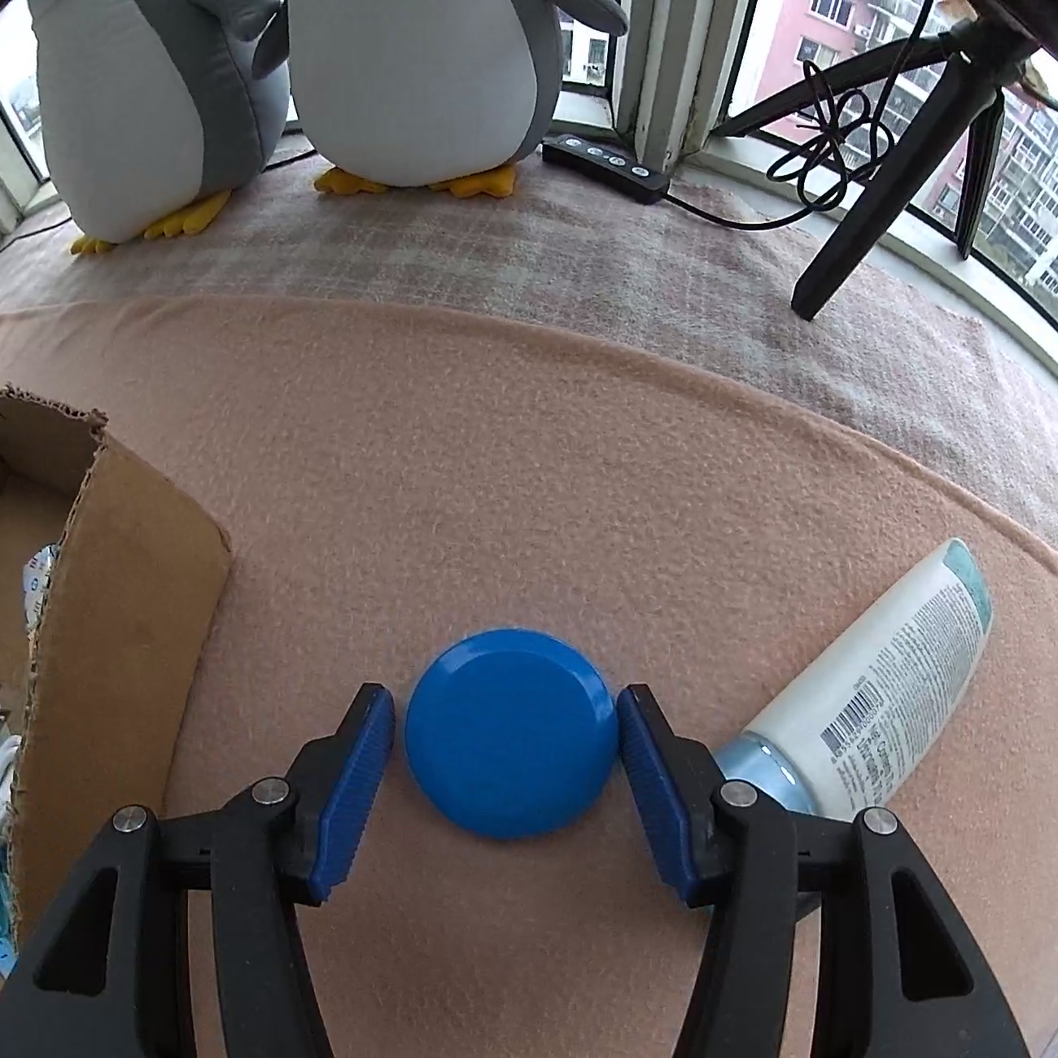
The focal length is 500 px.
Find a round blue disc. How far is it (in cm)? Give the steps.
Position in the image: (511, 732)
Edges: (405, 752), (616, 715)
Span in pixels = sqrt((616 - 405)**2 + (752 - 715)**2) = 214 px
True span ~ 4.8 cm
Distance = focal length * true span / span in pixels = 500 * 4.8 / 214 = 11.2 cm
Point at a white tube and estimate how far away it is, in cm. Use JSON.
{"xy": [884, 692], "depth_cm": 9.4}
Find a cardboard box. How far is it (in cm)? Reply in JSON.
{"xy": [119, 618], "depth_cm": 8.4}
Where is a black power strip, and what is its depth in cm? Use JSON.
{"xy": [605, 166], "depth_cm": 18.4}
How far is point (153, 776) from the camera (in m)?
0.102
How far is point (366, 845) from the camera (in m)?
0.112
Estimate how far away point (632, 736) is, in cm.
10.2
